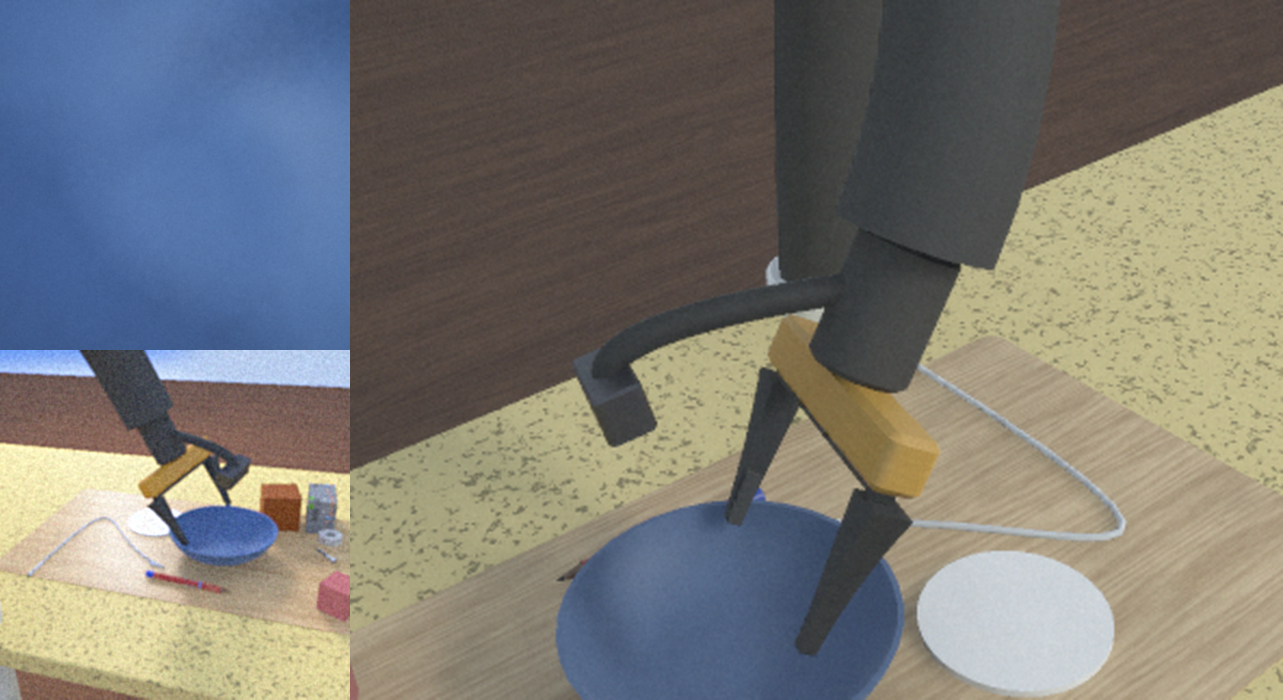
Judging by eye, the bowl at column 169, row 203 is 13 cm from the camera.
Relative to the camera, point column 269, row 222 sits at a depth of 13 cm.
The camera depth at point column 111, row 106 is 13 cm.
Point column 121, row 108 sits 13 cm from the camera.
